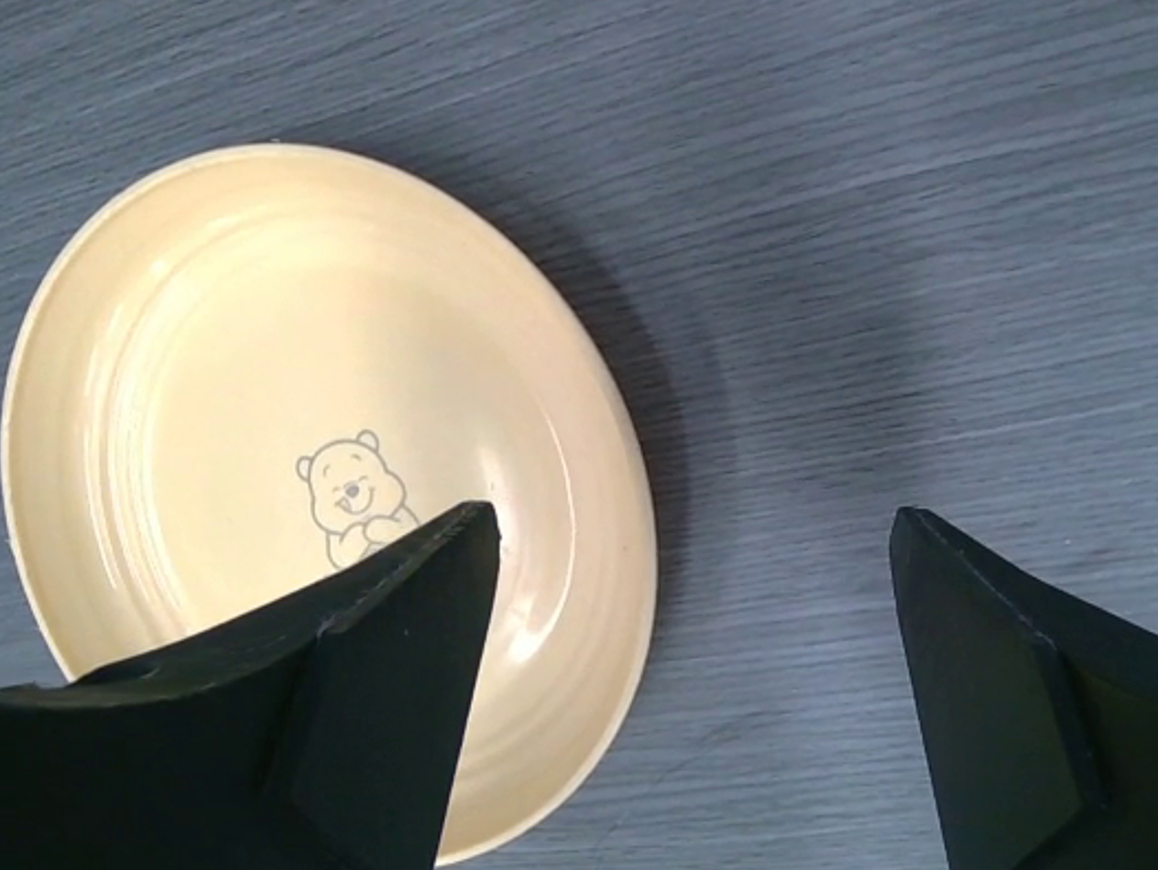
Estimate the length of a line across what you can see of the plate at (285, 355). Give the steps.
True size: about 18.4 cm
Edges: (27, 319), (651, 631)
Size in pixels = sqrt((651 - 27)^2 + (631 - 319)^2) = 698 px
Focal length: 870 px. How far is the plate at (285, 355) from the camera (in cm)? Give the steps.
Depth = focal length * true size / size in pixels = 870 * 18.4 / 698 = 22.9 cm
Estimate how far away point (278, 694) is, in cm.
7.4
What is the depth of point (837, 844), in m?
0.24
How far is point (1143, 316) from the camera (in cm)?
19.5
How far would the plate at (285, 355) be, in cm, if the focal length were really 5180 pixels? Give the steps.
Depth = focal length * true size / size in pixels = 5180 * 18.4 / 698 = 136.6 cm
